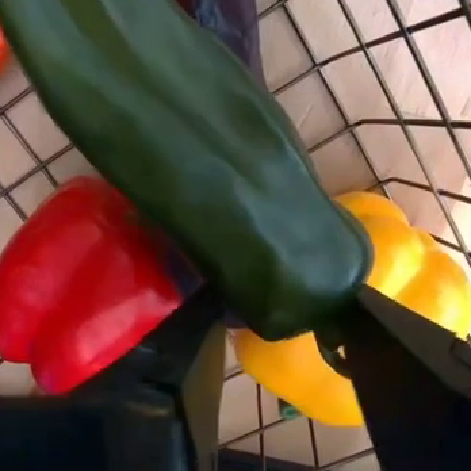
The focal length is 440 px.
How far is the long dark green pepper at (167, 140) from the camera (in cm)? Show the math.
True size ≈ 3.4 cm
Endpoints: (120, 187), (245, 65)
Apparent size = sqrt((245 - 120)^2 + (187 - 65)^2) = 175 px
Depth = focal length * true size / apparent size = 440 * 3.4 / 175 = 8.5 cm
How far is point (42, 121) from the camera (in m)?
0.197
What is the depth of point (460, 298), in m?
0.138
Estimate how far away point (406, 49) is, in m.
0.173
